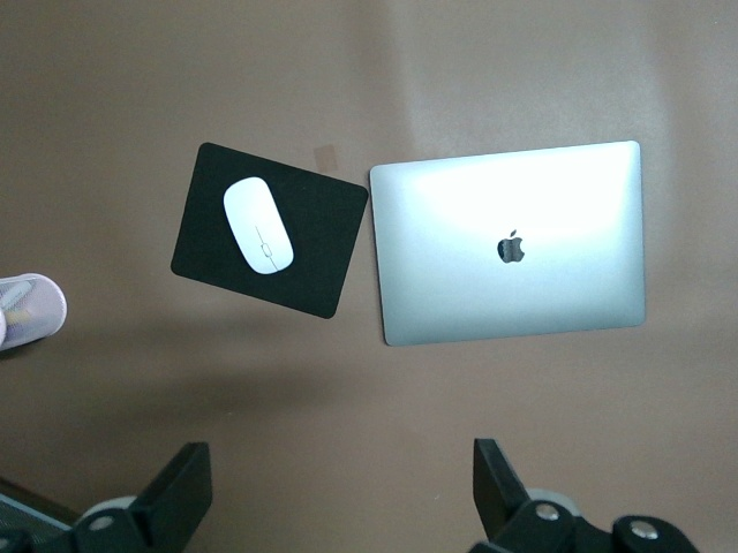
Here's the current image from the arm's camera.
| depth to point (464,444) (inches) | 21.6 |
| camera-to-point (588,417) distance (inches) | 21.2 |
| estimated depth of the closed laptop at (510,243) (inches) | 20.2 |
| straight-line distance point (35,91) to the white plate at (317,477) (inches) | not found |
